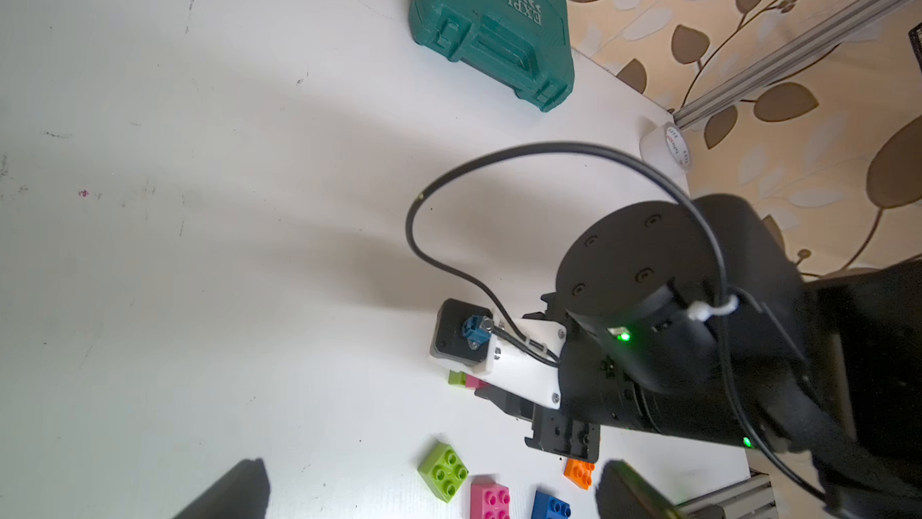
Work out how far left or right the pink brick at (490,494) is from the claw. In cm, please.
5.5 cm to the right
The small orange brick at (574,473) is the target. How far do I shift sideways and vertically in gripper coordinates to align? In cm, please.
16.2 cm to the right, then 26.1 cm down
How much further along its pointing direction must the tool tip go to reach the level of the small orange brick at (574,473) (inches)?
7.4 in
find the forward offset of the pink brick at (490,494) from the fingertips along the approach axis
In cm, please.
13.4 cm
